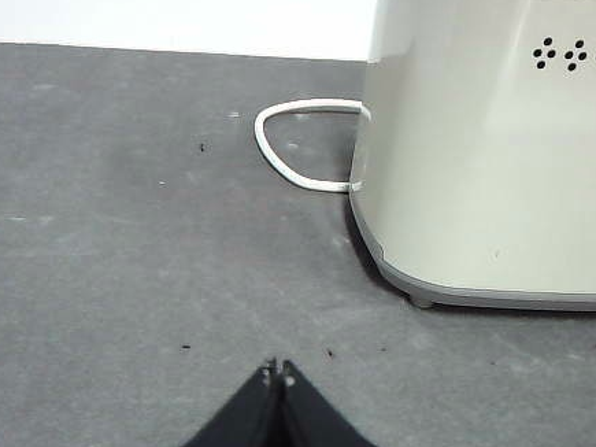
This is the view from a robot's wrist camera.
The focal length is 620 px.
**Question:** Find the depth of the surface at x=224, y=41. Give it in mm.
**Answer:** approx. 751 millimeters

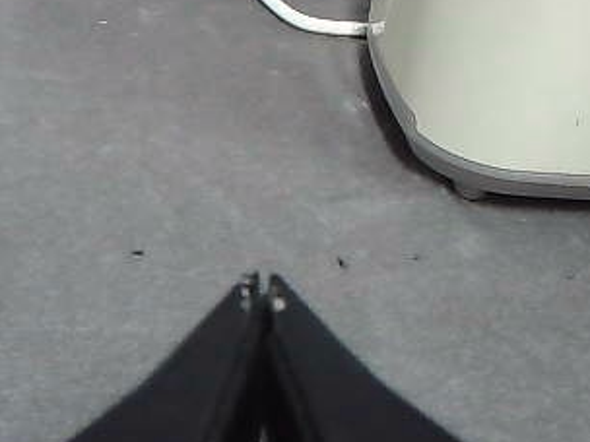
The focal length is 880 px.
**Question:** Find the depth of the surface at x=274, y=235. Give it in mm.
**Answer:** approx. 336 millimeters

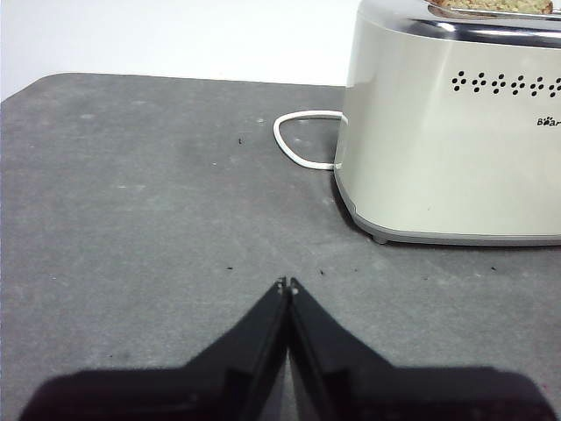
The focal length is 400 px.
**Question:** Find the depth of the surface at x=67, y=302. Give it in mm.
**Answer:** approx. 282 millimeters

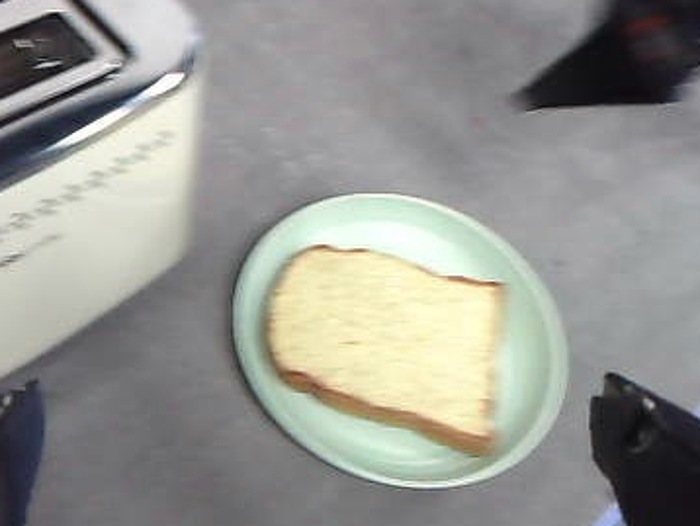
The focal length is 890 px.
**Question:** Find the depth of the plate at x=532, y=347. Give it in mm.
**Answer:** approx. 581 millimeters

